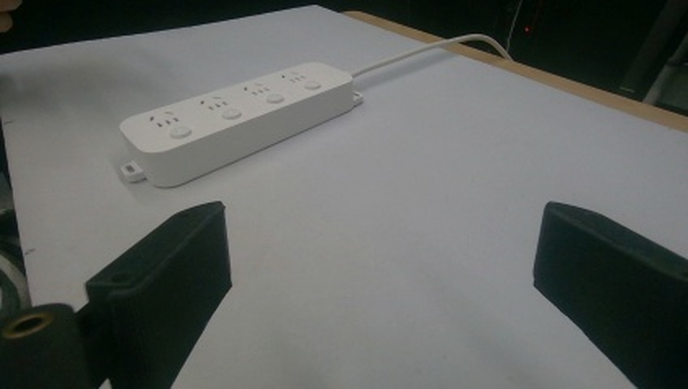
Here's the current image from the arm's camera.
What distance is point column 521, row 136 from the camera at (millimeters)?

It's roughly 318 millimeters from the lens.

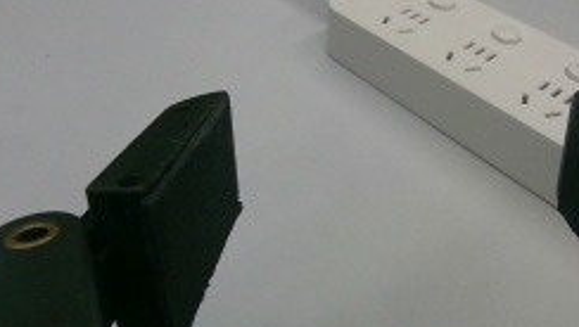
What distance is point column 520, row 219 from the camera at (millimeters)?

It's roughly 201 millimeters from the lens.

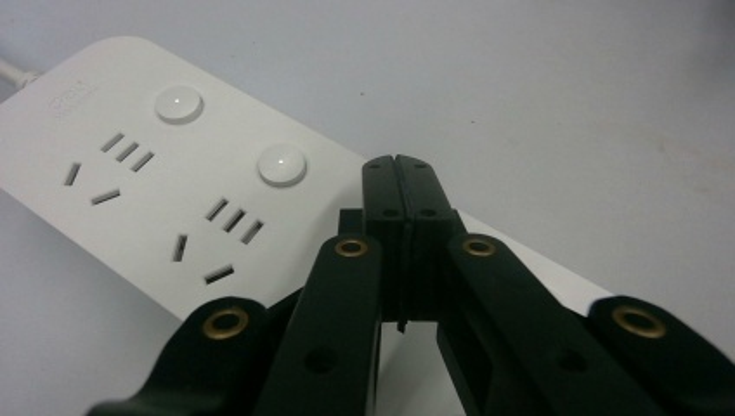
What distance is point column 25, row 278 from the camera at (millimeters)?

It's roughly 125 millimeters from the lens.

